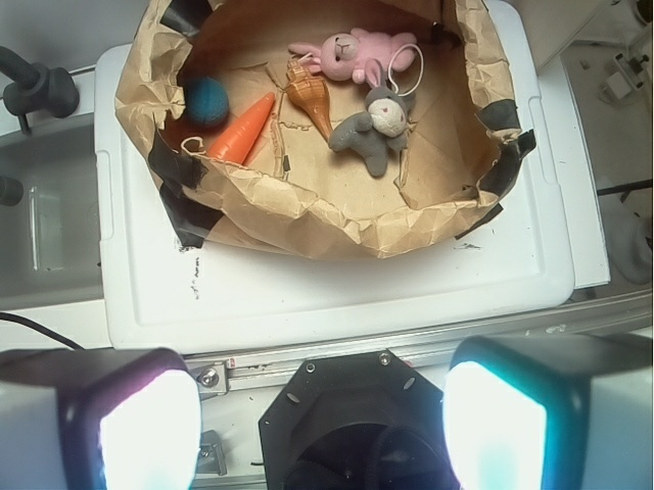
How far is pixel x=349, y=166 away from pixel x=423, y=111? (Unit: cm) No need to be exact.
8 centimeters.
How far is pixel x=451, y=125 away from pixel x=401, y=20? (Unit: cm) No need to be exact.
10 centimeters.
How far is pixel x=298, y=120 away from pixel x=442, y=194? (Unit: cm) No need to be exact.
14 centimeters.
